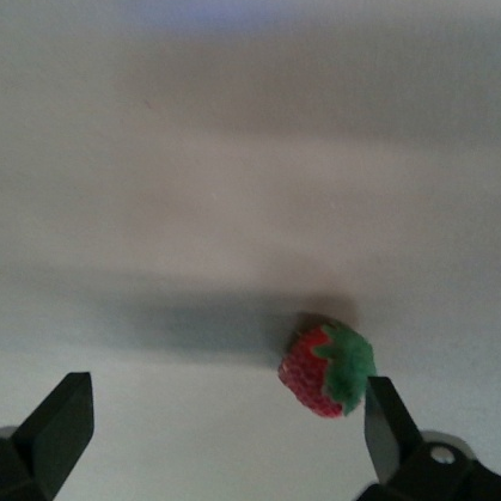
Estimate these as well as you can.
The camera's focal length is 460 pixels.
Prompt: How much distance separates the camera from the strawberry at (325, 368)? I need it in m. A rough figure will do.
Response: ~0.16m

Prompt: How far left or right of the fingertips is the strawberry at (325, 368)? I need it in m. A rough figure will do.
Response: Right: 0.03m

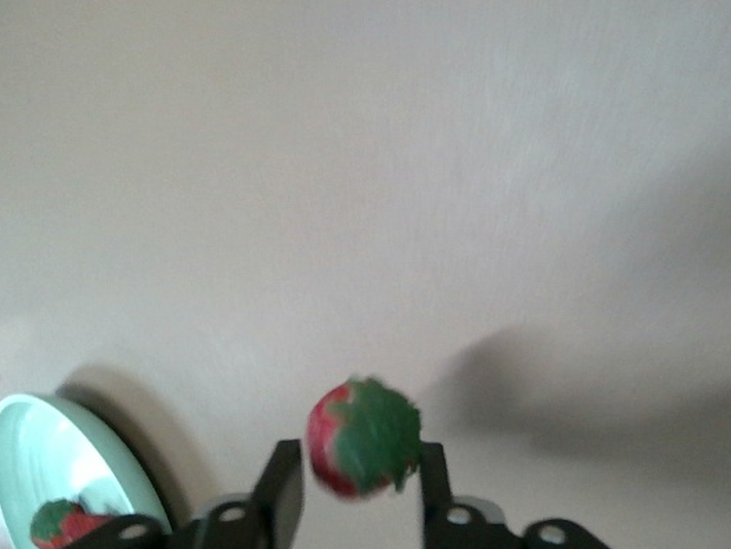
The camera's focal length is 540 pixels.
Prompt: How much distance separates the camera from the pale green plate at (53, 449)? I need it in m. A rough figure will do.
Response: ~0.35m

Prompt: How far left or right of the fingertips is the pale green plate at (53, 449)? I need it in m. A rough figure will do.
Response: Left: 0.21m

